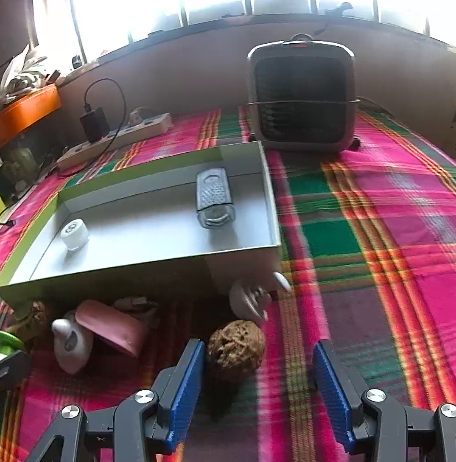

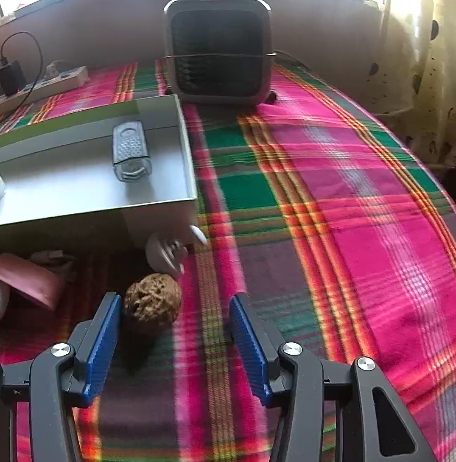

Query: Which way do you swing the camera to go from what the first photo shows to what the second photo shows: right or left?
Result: right
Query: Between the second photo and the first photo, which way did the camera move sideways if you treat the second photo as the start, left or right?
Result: left
